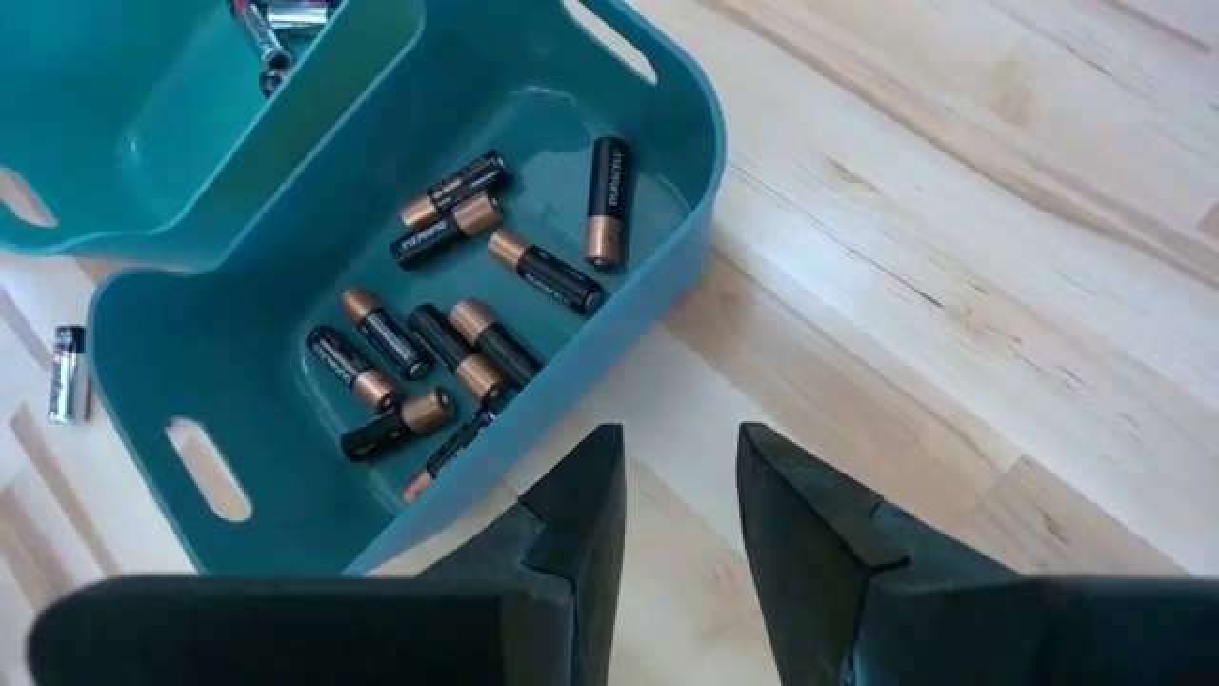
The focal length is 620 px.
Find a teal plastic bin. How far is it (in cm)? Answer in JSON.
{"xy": [505, 82], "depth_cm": 26.2}
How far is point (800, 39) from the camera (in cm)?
23.9
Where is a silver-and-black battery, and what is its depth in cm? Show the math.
Location: (69, 368)
Edges: (66, 424), (74, 327)
Size in pixels = √((74 − 66)² + (424 − 327)²) = 97 px
True size ≈ 4.9 cm
Depth = focal length × true size ÷ size in pixels = 620 × 4.9 ÷ 97 = 31.3 cm
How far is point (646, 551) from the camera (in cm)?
22.7
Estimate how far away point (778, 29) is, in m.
0.242
